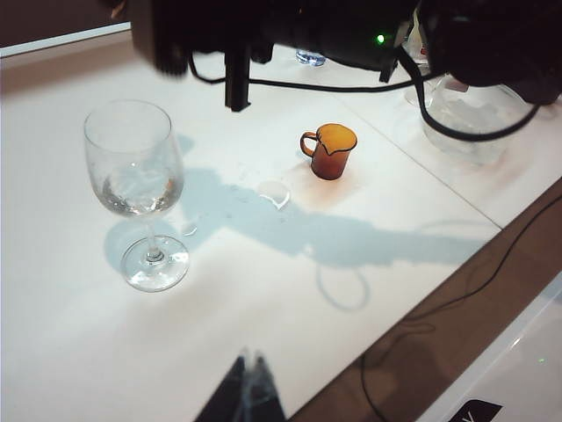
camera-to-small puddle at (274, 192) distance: 21.9 inches
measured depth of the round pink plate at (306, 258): not in view
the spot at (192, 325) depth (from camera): 16.7 inches
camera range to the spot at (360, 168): 24.2 inches
